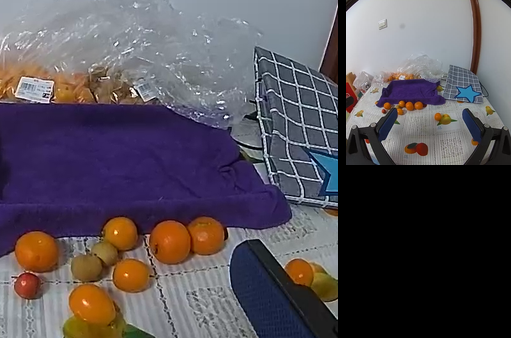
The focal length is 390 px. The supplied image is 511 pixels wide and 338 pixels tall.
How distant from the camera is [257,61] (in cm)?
69.5

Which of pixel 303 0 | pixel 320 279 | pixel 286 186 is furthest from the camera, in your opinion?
pixel 303 0

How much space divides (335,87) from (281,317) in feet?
2.360

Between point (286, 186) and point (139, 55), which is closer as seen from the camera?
point (286, 186)

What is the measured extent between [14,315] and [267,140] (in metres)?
0.429

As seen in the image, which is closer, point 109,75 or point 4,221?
point 4,221

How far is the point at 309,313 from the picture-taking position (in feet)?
0.274

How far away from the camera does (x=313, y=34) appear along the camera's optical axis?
2.634 ft

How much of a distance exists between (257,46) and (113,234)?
56.5cm

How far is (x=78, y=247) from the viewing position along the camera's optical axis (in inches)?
15.27

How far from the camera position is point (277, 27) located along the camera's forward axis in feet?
2.509

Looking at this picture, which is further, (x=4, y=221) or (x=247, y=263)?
(x=4, y=221)

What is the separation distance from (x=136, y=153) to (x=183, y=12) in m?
0.314

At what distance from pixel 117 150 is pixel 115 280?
0.714 feet

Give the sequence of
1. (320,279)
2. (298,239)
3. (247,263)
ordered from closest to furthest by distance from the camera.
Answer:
(247,263) → (320,279) → (298,239)

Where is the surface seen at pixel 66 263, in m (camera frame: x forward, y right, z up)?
(0.366, -0.096, -0.093)

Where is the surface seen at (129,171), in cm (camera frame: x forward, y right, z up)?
(49.5, -5.0, -0.3)

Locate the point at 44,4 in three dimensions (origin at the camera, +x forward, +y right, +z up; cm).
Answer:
(58.3, -19.7, 27.2)

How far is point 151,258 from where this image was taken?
1.305 ft

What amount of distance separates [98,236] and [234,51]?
33.8cm

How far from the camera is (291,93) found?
0.658 metres

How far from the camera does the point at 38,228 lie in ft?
1.222

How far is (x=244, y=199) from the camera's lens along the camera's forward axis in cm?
44.5
